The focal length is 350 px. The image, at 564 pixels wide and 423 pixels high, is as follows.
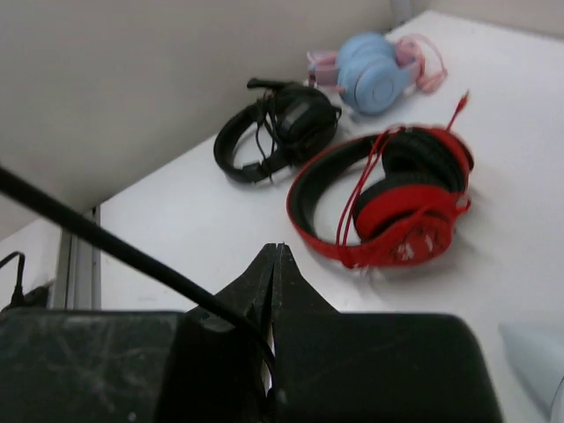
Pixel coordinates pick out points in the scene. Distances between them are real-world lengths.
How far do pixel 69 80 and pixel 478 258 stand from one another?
60.8cm

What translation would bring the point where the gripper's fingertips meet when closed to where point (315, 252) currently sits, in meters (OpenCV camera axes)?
(0.034, 0.028, 0.224)

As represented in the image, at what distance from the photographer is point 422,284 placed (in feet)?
1.011

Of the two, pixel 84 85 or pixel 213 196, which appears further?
pixel 84 85

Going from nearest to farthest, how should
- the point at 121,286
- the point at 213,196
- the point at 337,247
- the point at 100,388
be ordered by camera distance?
the point at 100,388
the point at 337,247
the point at 121,286
the point at 213,196

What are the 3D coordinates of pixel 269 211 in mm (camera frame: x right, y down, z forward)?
(-26, 4, 440)

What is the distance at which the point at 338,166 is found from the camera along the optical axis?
418 millimetres

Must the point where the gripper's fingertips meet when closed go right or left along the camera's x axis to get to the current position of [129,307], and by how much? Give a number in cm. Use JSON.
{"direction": "left", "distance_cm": 18.8}

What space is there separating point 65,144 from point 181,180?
21.3 cm

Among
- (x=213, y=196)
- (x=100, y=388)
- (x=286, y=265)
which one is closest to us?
(x=100, y=388)

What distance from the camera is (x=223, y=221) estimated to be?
0.458 m

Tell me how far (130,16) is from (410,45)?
0.424m

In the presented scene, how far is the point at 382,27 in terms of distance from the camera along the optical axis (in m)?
0.692

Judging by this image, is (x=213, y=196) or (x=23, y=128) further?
(x=23, y=128)

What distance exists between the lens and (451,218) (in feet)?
0.920

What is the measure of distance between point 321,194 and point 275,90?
199 mm

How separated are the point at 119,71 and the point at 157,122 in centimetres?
9.9

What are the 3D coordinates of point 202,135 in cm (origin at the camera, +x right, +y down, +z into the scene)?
(-16.7, -14.1, 66.1)

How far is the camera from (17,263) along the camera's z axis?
0.561 metres

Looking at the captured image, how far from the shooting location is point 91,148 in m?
0.596

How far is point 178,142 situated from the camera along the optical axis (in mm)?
651

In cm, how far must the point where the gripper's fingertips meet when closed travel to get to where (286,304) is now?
6.6

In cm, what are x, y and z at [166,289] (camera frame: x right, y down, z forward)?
(-14.8, 9.7, 41.5)

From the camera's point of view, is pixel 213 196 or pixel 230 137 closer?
pixel 213 196

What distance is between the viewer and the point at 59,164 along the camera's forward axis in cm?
59.0

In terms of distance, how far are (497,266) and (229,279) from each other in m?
0.267

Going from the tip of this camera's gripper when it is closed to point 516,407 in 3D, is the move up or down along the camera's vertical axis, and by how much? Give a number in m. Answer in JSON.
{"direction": "down", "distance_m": 0.115}
